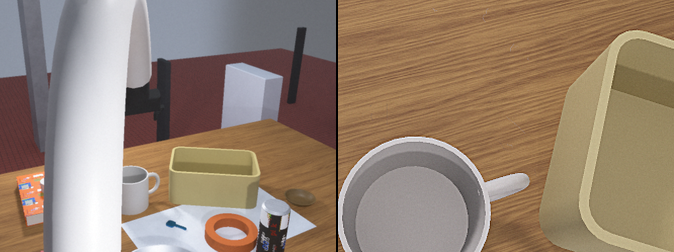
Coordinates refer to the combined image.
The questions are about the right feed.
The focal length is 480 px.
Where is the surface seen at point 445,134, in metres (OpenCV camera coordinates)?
(-0.048, 0.006, 0.378)

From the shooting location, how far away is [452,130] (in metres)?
0.380

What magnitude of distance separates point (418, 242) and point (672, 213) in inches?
7.92

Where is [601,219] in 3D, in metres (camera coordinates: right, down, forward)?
(0.074, 0.072, 0.381)

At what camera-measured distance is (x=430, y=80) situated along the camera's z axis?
1.269ft

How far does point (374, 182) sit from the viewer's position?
0.352 metres

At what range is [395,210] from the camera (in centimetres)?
35.0

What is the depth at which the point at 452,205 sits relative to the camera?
1.181 ft

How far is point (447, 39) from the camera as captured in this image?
39.9cm

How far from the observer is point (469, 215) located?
13.73 inches

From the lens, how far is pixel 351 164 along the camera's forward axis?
1.170 feet

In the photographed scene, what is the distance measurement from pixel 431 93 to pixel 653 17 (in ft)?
0.708

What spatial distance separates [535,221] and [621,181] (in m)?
0.078

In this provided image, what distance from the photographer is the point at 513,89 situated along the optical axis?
0.399 m

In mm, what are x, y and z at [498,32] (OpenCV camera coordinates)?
(-7, -80, 411)
